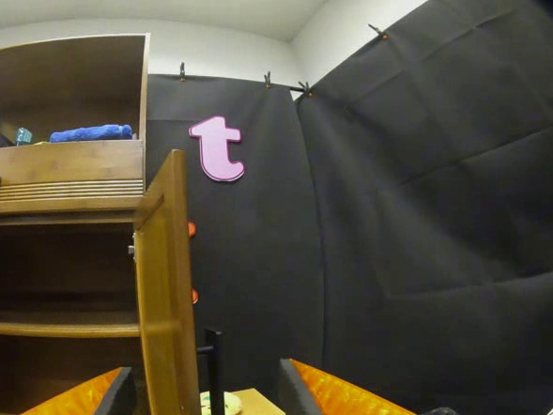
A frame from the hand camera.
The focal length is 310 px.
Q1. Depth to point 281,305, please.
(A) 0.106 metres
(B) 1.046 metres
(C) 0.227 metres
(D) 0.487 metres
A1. B

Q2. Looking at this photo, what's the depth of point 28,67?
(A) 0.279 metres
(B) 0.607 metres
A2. B

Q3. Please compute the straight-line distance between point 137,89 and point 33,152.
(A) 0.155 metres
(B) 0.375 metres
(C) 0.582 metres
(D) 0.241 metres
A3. C

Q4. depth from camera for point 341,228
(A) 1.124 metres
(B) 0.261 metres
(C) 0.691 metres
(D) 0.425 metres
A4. A

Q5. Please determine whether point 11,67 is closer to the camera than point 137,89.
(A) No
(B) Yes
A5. B

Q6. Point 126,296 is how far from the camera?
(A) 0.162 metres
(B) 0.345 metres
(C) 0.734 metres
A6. C

